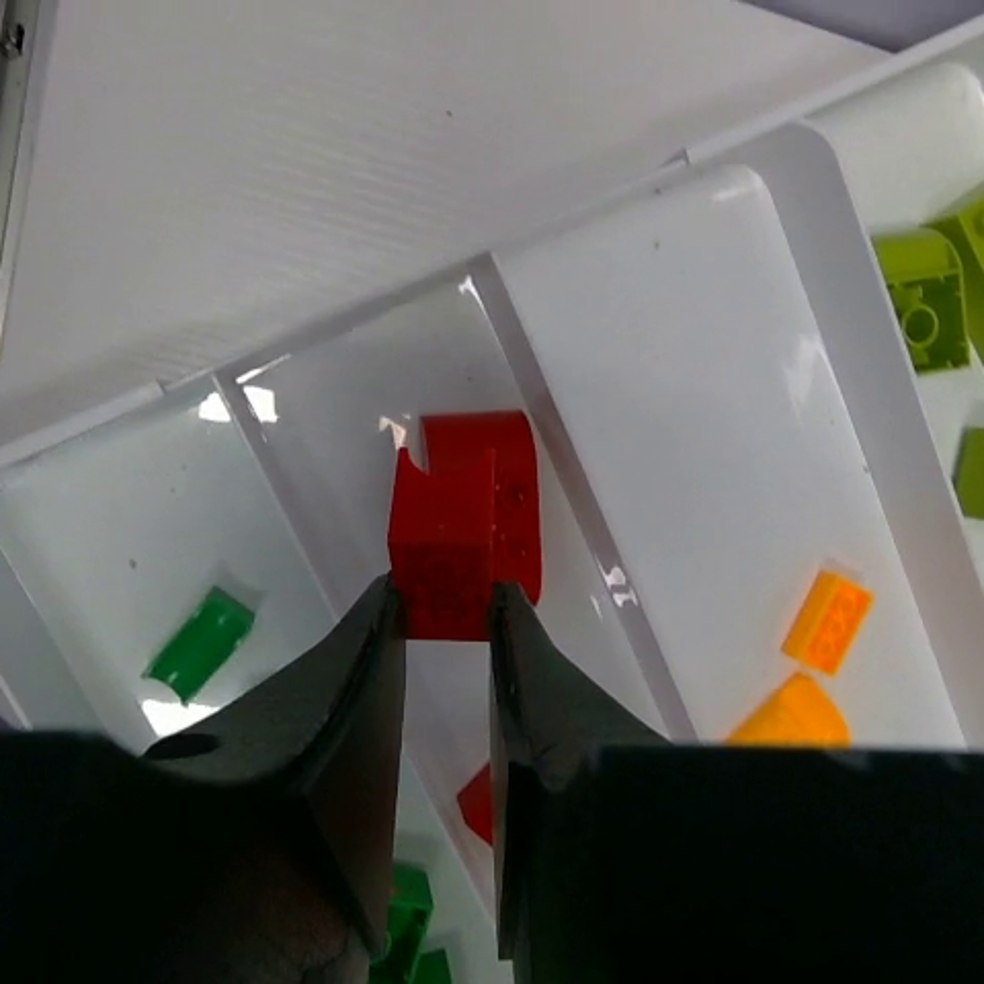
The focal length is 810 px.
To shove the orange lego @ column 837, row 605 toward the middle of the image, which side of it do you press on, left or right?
right
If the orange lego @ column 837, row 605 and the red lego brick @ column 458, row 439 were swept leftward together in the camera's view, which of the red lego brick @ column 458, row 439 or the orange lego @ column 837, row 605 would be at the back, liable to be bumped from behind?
the orange lego
